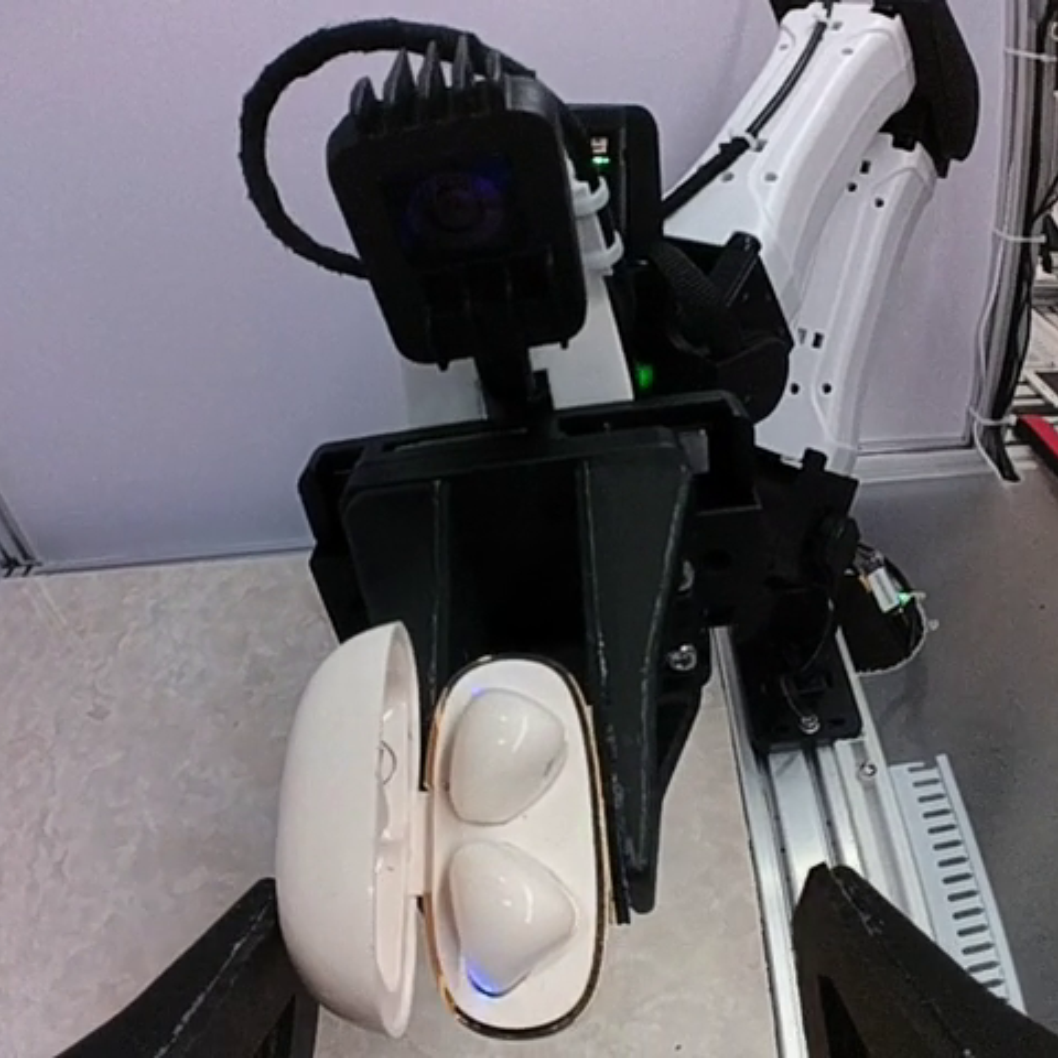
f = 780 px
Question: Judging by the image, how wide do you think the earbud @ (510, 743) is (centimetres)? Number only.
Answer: 1.3

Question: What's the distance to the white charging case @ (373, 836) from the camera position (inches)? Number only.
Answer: 2.9

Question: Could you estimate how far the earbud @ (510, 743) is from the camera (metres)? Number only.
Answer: 0.093

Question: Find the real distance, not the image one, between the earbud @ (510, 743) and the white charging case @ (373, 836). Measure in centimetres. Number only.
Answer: 2.3

